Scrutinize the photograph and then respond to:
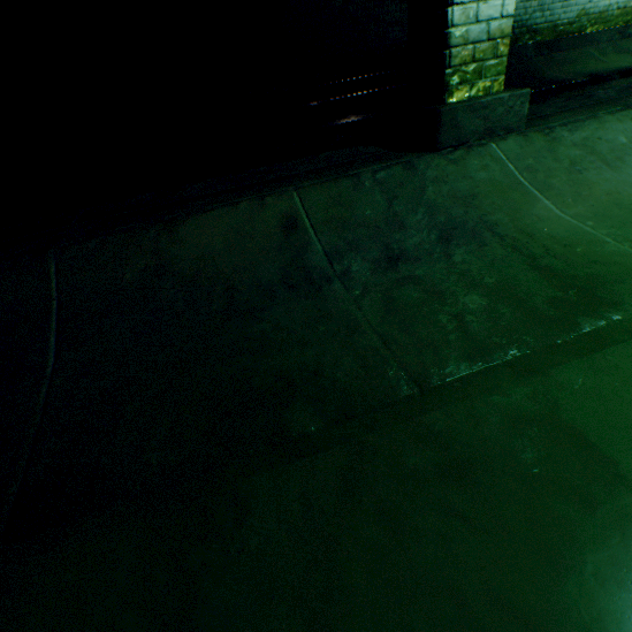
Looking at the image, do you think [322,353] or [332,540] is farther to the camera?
[322,353]

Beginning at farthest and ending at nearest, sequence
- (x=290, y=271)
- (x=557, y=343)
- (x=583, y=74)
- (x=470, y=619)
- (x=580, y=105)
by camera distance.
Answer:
1. (x=583, y=74)
2. (x=580, y=105)
3. (x=290, y=271)
4. (x=557, y=343)
5. (x=470, y=619)

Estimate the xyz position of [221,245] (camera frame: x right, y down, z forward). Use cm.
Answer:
(-47, -35, 183)

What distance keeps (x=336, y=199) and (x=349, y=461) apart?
54.0 inches

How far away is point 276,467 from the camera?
1.16 metres

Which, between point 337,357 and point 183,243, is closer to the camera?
point 337,357

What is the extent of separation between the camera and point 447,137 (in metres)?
2.25

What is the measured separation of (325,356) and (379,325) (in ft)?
0.88

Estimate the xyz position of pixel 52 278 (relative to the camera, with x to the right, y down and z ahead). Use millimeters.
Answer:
(-1250, -182, 1700)

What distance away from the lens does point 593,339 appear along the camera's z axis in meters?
1.35

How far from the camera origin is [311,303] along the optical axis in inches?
63.3

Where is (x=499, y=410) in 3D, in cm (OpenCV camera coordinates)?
(61, 31, 125)

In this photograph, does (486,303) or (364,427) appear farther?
(486,303)

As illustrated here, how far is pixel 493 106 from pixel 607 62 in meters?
7.56

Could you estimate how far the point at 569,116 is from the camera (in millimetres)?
2553

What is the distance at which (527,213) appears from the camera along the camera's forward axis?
1967 millimetres

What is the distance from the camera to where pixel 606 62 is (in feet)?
23.6

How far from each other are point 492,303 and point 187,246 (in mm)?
1415

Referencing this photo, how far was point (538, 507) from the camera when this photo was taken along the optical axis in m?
0.98

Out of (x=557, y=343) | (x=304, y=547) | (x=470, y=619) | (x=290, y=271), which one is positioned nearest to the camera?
(x=470, y=619)

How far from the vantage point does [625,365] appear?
134cm

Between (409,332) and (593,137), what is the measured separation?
1976 mm

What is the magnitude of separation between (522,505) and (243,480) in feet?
2.57
